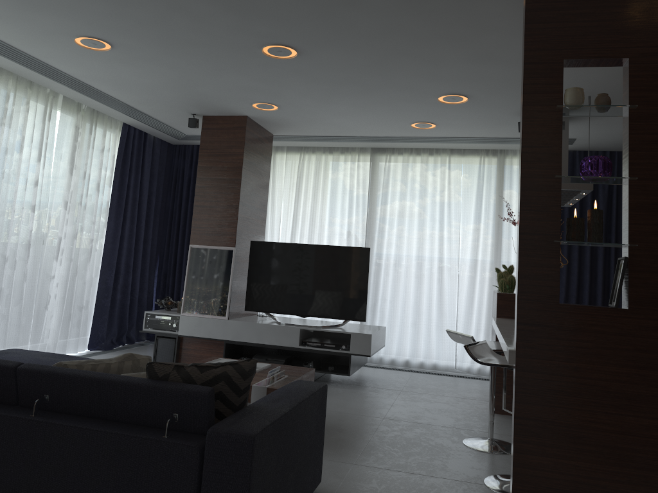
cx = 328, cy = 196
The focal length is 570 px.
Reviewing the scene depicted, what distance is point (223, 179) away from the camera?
5.75m

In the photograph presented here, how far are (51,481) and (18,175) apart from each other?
145 inches

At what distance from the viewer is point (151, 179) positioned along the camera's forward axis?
7143 mm

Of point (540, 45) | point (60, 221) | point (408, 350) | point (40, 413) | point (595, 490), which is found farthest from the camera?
point (408, 350)

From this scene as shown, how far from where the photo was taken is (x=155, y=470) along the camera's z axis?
1.93 metres

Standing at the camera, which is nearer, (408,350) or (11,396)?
(11,396)

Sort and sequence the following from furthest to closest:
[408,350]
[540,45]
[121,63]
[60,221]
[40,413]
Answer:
1. [408,350]
2. [60,221]
3. [121,63]
4. [540,45]
5. [40,413]

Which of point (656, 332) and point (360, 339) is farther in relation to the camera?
point (360, 339)

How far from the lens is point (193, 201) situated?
739 cm

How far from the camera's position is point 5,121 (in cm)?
487

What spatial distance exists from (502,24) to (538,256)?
4.95 feet

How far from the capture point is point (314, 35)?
145 inches

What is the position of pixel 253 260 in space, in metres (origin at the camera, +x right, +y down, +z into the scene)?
(-0.76, 0.65, 5.71)

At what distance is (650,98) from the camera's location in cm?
252

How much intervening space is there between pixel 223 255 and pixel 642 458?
4066mm

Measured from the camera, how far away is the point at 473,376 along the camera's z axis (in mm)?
6247

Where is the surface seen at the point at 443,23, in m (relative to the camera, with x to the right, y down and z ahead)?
(0.68, -1.03, 3.37)

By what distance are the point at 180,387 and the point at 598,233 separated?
6.10 ft

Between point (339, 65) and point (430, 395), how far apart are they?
9.92ft

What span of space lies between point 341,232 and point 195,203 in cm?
192

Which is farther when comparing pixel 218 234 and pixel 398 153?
pixel 398 153

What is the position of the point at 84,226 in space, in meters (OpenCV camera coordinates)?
(-2.59, 0.32, 6.02)

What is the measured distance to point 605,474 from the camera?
235cm
